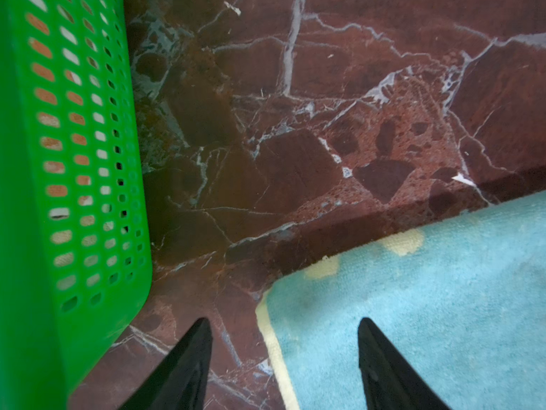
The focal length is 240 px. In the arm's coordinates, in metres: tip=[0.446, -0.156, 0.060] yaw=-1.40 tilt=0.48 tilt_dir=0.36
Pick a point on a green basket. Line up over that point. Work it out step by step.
Green basket: pixel (35, 91)
Spot straight below the gripper: (288, 303)
Offset right in the image ≈ -0.072 m
Offset up in the image ≈ 0.080 m
Image right, in the arm's axes = (cos(yaw), sin(yaw)) = (cos(-1.40), sin(-1.40)) = (0.170, -0.985)
Image up, in the arm's axes = (-sin(yaw), cos(yaw)) = (0.985, 0.170)
Move = offset right × image right + offset up × image up = -0.072 × (0.170, -0.985) + 0.080 × (0.985, 0.170) = (0.067, 0.085) m
New position = tip + move = (0.446, -0.156) + (0.067, 0.085) = (0.513, -0.071) m
Distance to move = √(0.067² + 0.085²) = 0.108 m
Lined up already (within 0.02 m)? 0.108 ≥ 0.02, so no
